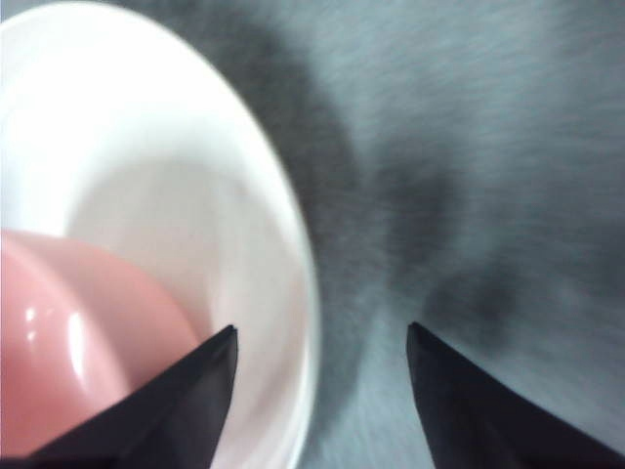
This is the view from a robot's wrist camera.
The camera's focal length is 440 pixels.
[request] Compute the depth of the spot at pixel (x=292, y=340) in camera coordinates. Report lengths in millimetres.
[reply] About 141 millimetres
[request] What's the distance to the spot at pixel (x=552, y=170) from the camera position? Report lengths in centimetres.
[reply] About 11 centimetres
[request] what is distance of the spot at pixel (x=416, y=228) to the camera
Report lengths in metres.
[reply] About 0.13 metres
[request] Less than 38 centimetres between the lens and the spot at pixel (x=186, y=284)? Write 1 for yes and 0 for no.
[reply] 1
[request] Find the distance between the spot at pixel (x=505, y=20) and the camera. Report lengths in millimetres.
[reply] About 113 millimetres
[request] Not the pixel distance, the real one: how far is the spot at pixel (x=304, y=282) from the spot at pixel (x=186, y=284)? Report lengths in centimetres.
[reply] About 5 centimetres
